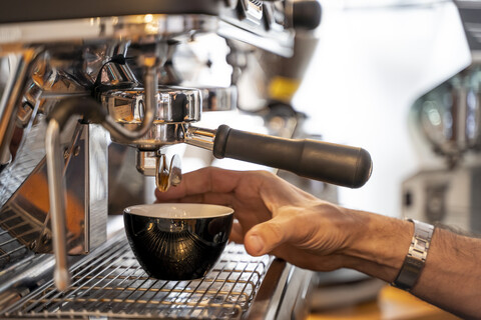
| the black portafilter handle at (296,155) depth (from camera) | 28 in |
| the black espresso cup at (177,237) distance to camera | 29 in |
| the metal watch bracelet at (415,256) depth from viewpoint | 36 in |
